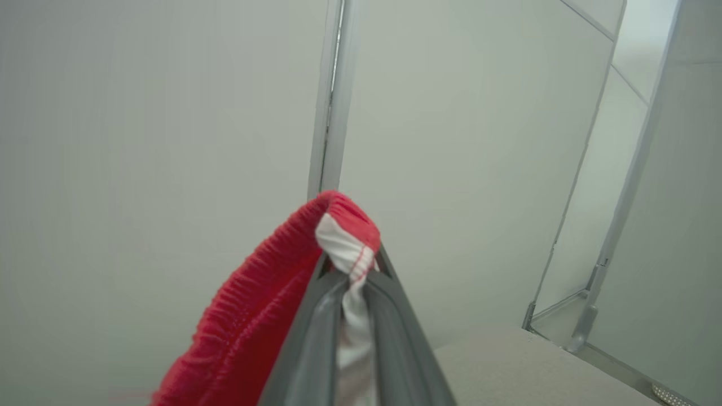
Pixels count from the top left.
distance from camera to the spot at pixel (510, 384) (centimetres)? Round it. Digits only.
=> 50
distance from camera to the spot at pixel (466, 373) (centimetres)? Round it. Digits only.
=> 51
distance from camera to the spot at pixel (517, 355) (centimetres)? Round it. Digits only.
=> 59
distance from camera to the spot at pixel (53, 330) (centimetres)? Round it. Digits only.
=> 39
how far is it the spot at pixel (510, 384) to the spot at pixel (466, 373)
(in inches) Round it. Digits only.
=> 3
